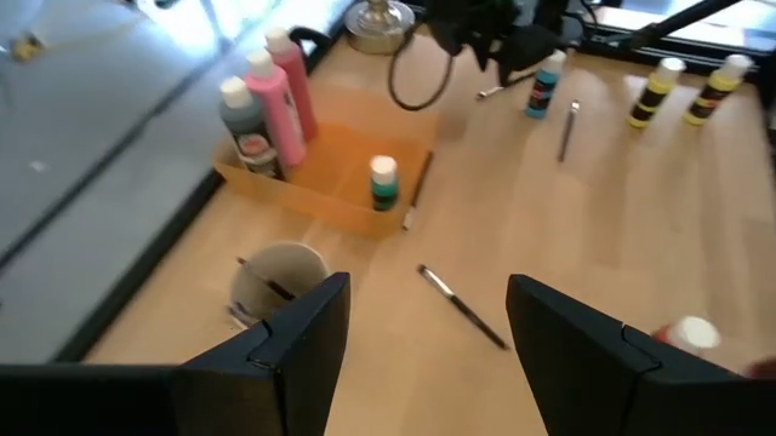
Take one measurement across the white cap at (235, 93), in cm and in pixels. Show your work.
Real span ≈ 3.1 cm
Opposite edges: (230, 78), (240, 107)
Span in pixels = √((240 - 230)² + (107 - 78)²) = 31 px
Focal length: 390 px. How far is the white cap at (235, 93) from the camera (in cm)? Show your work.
Depth = focal length × real span / span in pixels = 390 × 3.1 / 31 = 39.0 cm
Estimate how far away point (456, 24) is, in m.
0.467
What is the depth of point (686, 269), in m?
0.461
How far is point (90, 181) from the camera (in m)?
1.672
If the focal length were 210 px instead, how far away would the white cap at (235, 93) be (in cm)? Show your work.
Depth = focal length × real span / span in pixels = 210 × 3.1 / 31 = 21.0 cm
